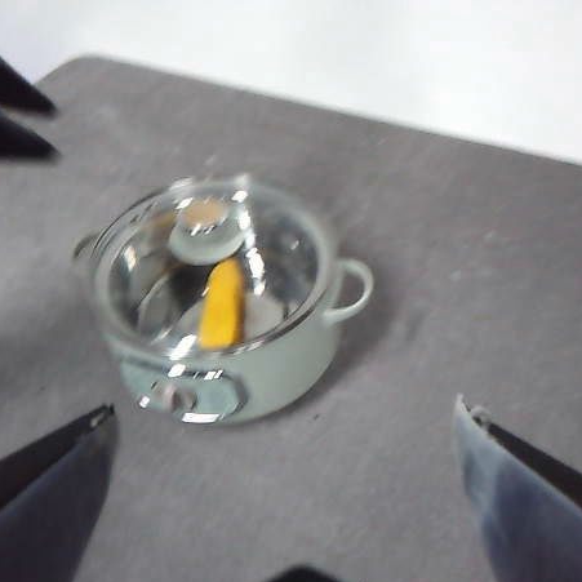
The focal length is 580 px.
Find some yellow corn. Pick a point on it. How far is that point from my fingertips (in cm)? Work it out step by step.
Where the fingertips would meet: at (294, 420), depth ~ 13.4 cm
Yellow corn: at (222, 302), depth ~ 57.8 cm
Ahead = object depth - fingertip depth = 57.8 - 13.4 = 44.4 cm
Right of the fingertips ~ -7.3 cm
Down from the fingertips ~ -3.1 cm
Total distance = sqrt(ahead**2 + right**2 + down**2) = sqrt(44.4**2 + (-7.3)**2 + (-3.1)**2) = 45.1 cm
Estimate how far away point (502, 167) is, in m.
0.816
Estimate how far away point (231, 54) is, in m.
0.968
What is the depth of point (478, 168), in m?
0.818
